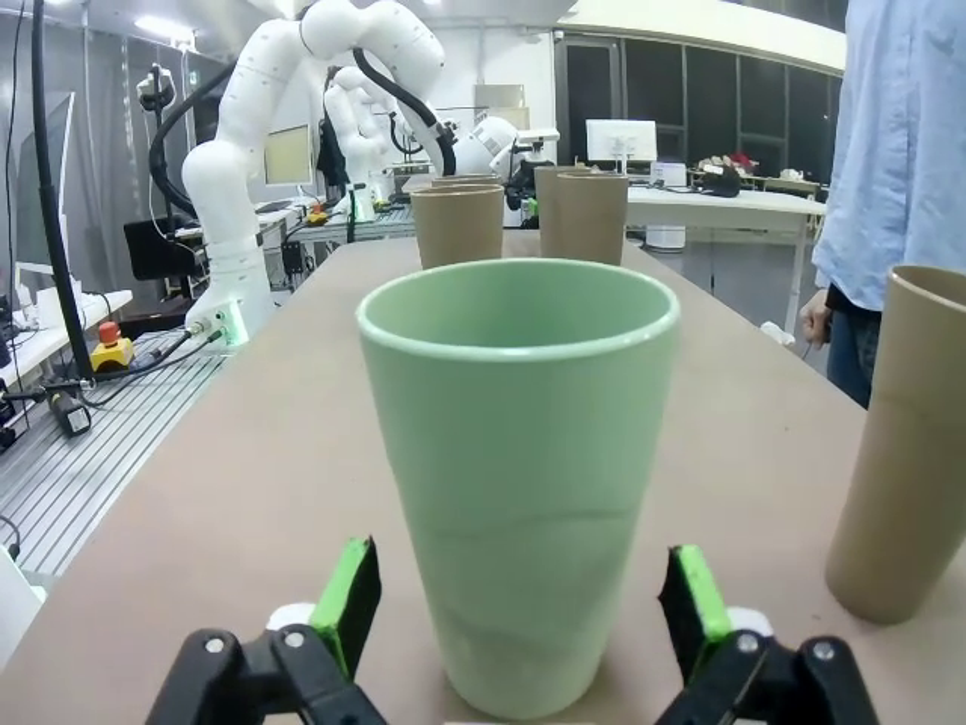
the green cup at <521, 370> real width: 7 cm
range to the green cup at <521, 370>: 11 cm
